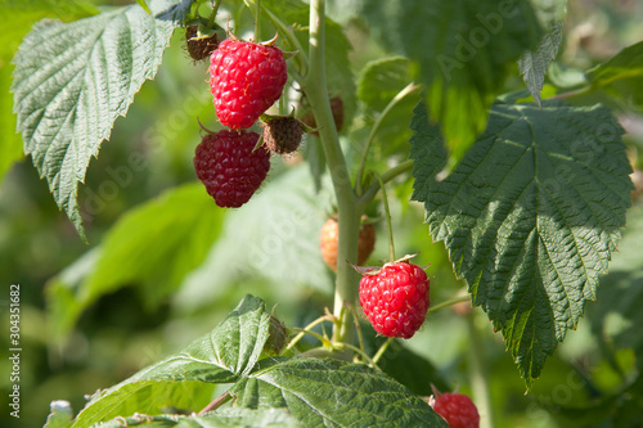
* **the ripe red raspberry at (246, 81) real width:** 1.8cm
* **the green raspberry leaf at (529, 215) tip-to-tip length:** 7.1cm
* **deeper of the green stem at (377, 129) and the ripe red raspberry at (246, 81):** the green stem
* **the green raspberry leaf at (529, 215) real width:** 4.9cm
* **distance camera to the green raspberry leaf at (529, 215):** 25.7cm
